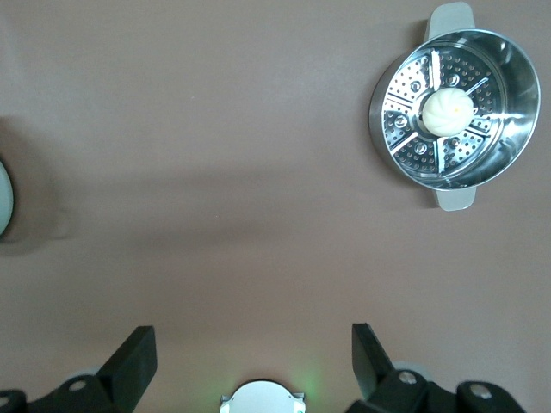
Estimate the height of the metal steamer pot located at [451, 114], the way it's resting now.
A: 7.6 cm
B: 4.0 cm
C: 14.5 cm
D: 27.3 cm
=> A
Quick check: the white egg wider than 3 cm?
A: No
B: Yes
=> B
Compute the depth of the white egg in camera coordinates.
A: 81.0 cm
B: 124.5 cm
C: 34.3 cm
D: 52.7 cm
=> D
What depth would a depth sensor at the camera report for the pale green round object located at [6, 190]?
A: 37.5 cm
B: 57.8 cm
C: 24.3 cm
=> B
